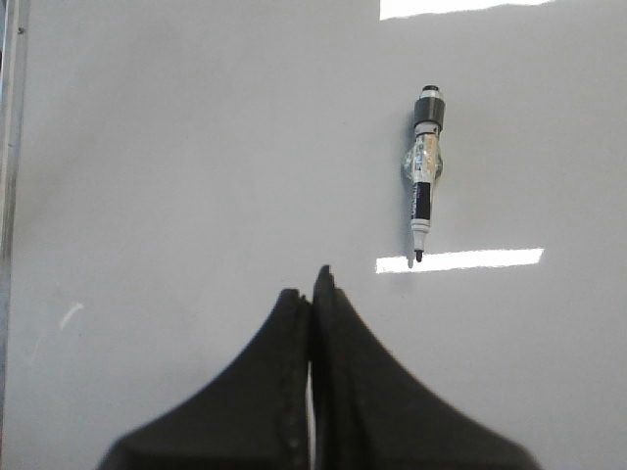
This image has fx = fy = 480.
Input: What is the distance between the camera and the spot at x=558, y=254?
Output: About 36.0 centimetres.
Input: The spot at x=162, y=235 — depth?
Output: About 38.7 centimetres.
Input: How much distance separates the camera from the spot at x=568, y=86?
Output: About 38.4 centimetres.
Input: Range to the spot at x=12, y=364?
Output: About 37.7 centimetres.
Input: quick q: the spot at x=536, y=350 under 20 centimetres from the cam? Answer yes or no.
Output: No.
Input: Is the spot at x=564, y=307 out past 70 centimetres from the camera? Answer yes or no.
Output: No.
Input: Camera-to-spot at x=415, y=102 range?
Output: About 37.0 centimetres.
